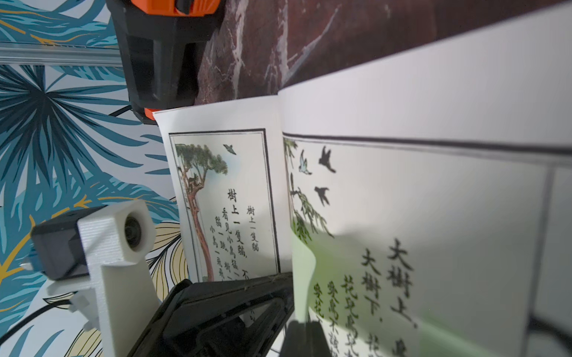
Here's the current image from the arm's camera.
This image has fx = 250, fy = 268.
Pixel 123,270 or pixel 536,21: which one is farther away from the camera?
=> pixel 123,270
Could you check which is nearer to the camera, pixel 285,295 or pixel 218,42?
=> pixel 285,295
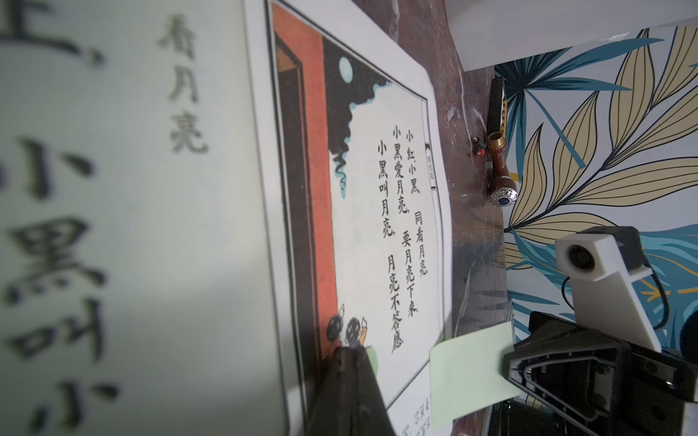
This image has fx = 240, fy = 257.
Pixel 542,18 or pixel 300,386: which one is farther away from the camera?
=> pixel 542,18
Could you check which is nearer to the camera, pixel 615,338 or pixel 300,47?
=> pixel 300,47
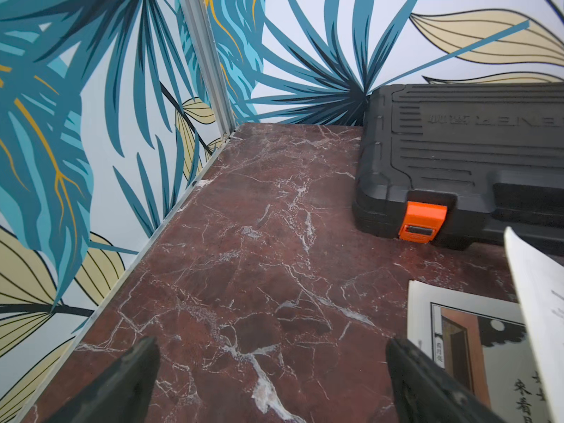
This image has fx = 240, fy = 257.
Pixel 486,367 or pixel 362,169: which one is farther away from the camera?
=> pixel 362,169
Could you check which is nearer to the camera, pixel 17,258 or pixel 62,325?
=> pixel 17,258
